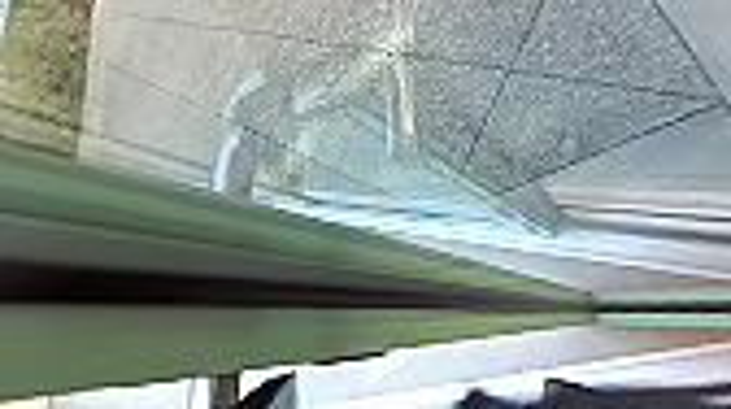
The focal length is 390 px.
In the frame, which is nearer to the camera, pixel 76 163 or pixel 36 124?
pixel 76 163

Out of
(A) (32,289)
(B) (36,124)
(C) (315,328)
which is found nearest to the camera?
(A) (32,289)

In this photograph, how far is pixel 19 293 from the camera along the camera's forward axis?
0.112 m

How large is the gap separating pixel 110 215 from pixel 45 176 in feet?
0.073

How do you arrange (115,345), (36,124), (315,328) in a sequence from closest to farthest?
(115,345) → (315,328) → (36,124)

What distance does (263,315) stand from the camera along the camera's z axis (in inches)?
7.17

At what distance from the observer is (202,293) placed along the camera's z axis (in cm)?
15.6

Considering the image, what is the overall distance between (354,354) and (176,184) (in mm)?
144

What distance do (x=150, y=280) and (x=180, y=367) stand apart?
3.8 centimetres

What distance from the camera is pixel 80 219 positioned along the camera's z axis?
5.15 inches

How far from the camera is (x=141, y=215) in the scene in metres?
0.149

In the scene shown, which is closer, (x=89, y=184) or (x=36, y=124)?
(x=89, y=184)

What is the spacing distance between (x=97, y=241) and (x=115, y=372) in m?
0.046

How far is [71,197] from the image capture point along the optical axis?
0.132 meters

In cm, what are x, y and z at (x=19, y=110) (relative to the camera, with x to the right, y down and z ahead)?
(-21.0, -5.7, 23.9)

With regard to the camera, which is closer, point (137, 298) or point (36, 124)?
point (137, 298)

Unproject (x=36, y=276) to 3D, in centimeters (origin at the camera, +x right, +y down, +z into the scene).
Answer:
(-9.6, 2.1, 11.5)

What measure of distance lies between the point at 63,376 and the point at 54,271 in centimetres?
3.4

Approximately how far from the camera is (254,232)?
0.186m

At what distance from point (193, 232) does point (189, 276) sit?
0.062 feet

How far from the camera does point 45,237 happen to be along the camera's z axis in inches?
4.71

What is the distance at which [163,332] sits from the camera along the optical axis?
0.482ft

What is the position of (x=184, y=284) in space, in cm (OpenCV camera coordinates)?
(-6.9, 3.1, 15.1)
